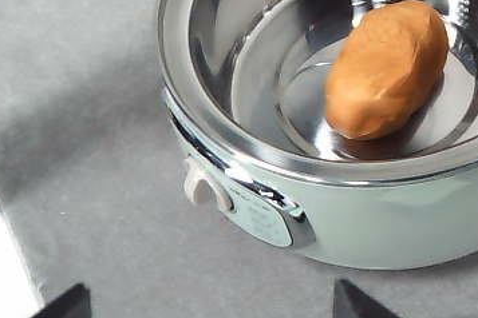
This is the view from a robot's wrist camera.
* **the orange-brown potato depth from viewpoint:** 0.333 m
* **the orange-brown potato size along longest axis:** 0.089 m
* **width (the orange-brown potato):** 0.056 m
